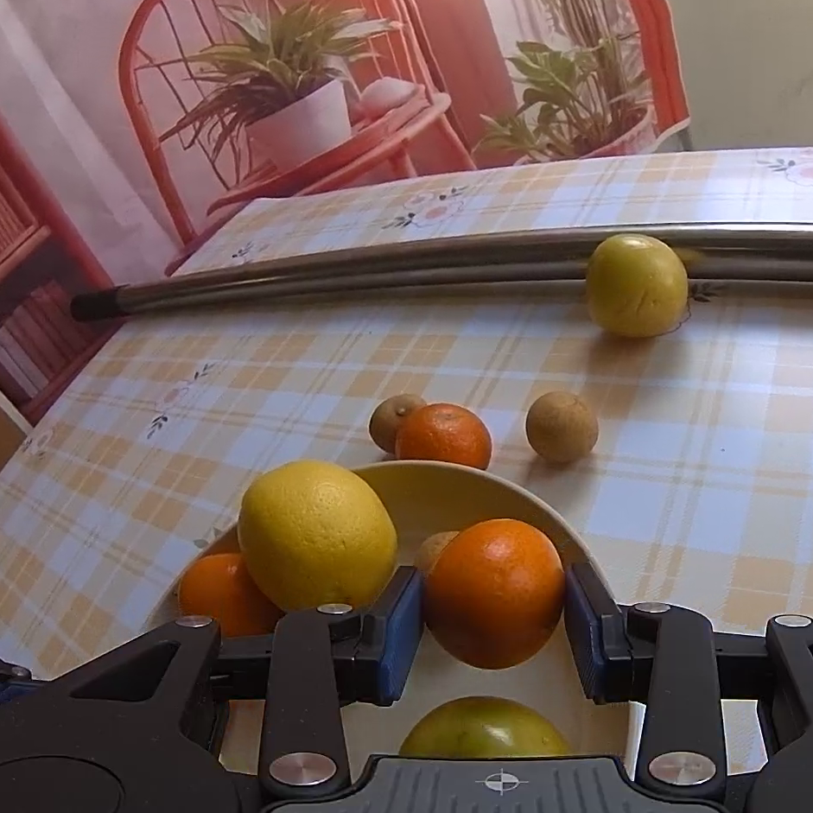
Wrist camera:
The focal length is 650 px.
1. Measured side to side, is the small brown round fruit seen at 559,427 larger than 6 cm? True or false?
False
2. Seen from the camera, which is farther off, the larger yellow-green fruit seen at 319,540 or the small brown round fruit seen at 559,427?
The small brown round fruit
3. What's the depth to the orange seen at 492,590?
12.7 cm
